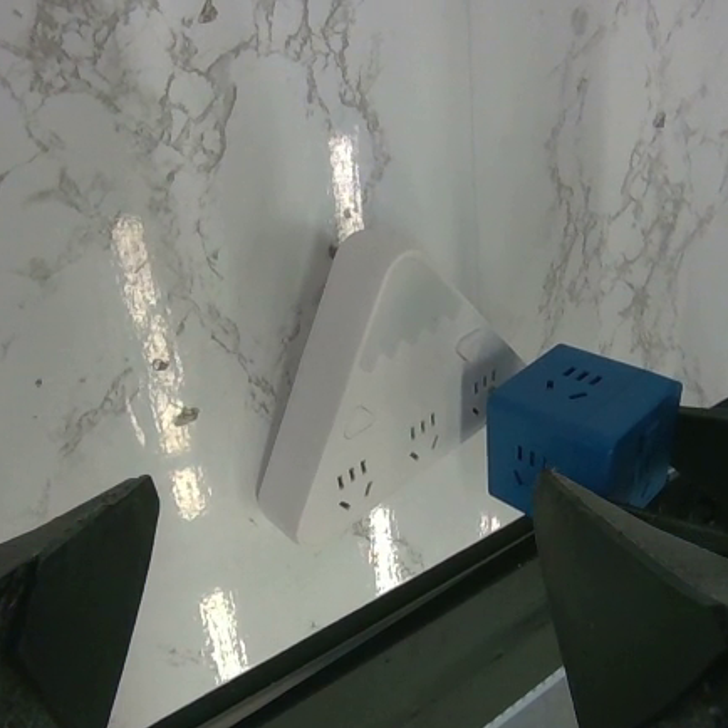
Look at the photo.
Input: If a printed copy of the photo were rotated by 180 degrees twice, where would the cube located at (582, 415) be, left or right?
Options: right | left
Output: right
Input: If the camera photo were rotated 180 degrees, which side of the cube located at (582, 415) would the white power strip appear on: right or left?
Options: right | left
Output: right
